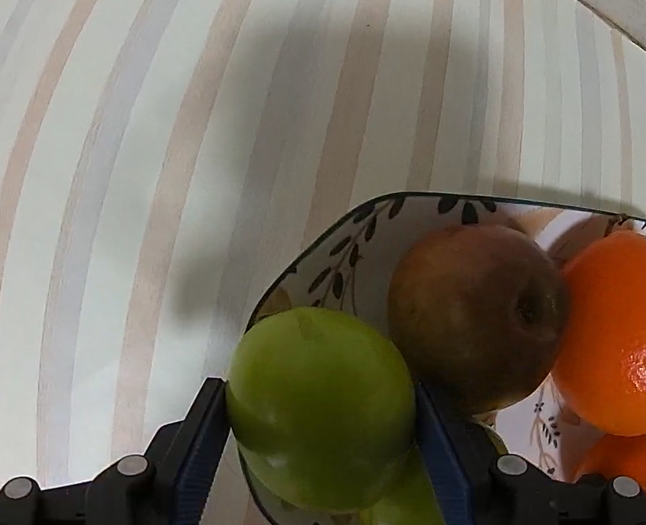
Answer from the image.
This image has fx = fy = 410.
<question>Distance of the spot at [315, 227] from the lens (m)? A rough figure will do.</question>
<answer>Approximately 0.17 metres.</answer>
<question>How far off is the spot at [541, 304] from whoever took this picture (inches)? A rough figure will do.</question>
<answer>Approximately 4 inches.</answer>
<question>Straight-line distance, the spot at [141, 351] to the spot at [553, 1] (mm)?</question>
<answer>Approximately 310 millimetres.</answer>
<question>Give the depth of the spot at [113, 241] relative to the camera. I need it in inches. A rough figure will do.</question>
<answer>Approximately 6 inches.</answer>
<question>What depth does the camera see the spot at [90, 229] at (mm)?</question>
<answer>Approximately 150 millimetres.</answer>
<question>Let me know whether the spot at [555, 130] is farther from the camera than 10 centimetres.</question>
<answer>Yes.</answer>
